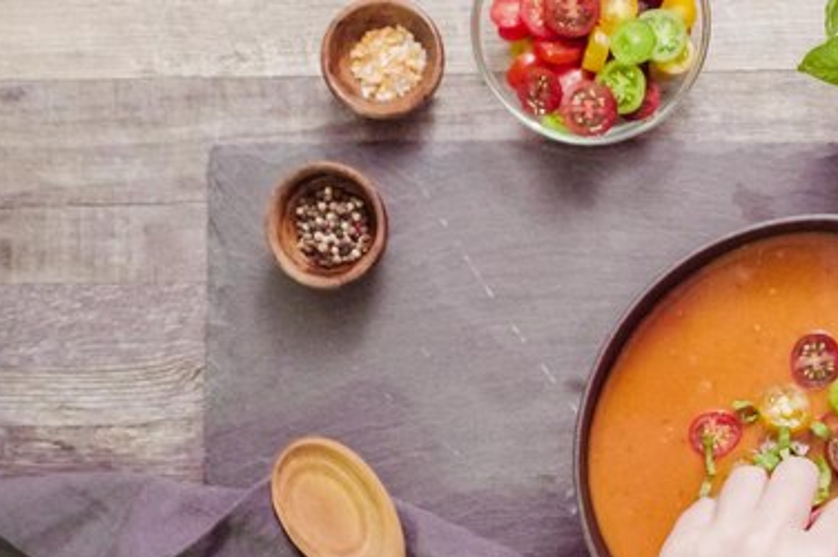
Question: Say the depth of the dark slate serving board seen at x=567, y=279.
Answer: 1.094 m

Question: What would you say the width of the small wooden bowl seen at x=290, y=230 is?
Answer: 0.063 m

Question: Depth estimate for the small wooden bowl seen at x=290, y=230, please.
Answer: 1.079 m

